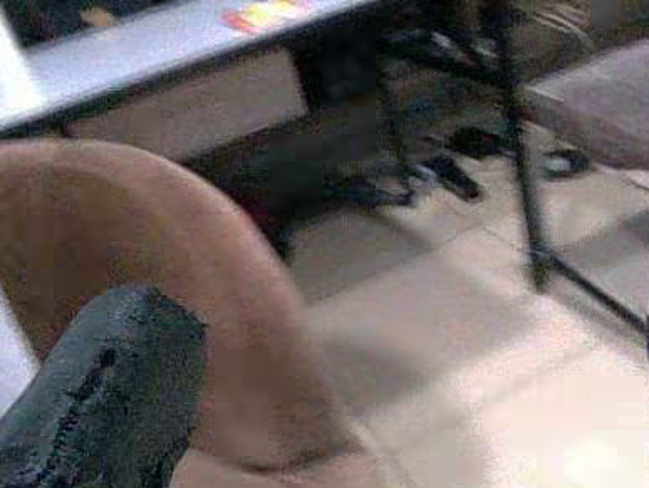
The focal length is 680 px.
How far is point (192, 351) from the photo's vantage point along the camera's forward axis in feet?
0.313

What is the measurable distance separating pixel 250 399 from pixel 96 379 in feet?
1.788

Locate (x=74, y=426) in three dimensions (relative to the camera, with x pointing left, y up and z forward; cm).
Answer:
(2.4, -1.8, 6.7)

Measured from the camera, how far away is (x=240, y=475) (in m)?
0.632

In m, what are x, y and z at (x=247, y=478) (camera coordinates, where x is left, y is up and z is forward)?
(0.071, -0.218, 0.635)

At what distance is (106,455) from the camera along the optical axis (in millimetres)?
68

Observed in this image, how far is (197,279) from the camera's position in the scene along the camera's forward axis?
622 mm

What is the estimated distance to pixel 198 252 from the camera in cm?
64.0

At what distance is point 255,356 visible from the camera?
60.8cm

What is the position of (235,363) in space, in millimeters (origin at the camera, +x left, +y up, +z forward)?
(77, -104, 602)

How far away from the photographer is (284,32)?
101.5 centimetres

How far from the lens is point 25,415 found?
7.0cm

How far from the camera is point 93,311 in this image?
90mm

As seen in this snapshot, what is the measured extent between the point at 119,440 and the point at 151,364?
1.1 centimetres

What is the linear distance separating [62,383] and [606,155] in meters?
1.181

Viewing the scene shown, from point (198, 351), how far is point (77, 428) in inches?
1.34
